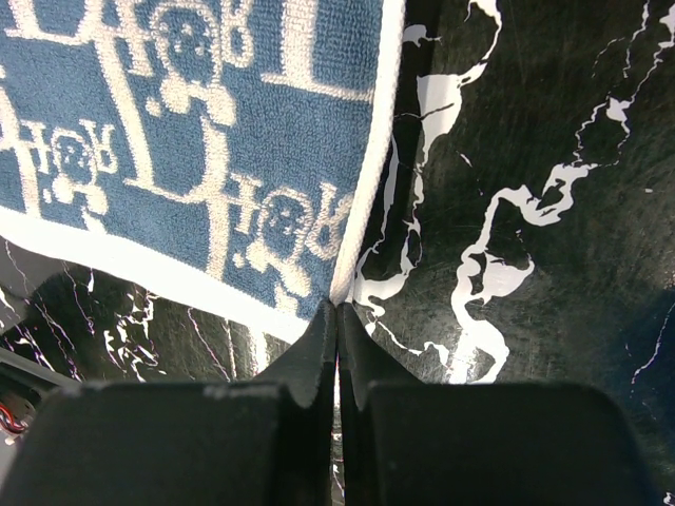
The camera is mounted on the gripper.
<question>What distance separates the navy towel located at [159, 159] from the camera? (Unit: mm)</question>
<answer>164mm</answer>
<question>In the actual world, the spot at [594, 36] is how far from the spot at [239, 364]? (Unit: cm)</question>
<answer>21cm</answer>
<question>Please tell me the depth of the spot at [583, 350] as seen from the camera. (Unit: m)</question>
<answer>0.14m</answer>
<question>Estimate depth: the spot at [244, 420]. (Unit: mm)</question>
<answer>32mm</answer>
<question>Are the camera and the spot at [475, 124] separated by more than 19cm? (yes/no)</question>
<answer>no</answer>
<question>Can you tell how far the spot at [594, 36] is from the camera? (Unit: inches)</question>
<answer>4in</answer>
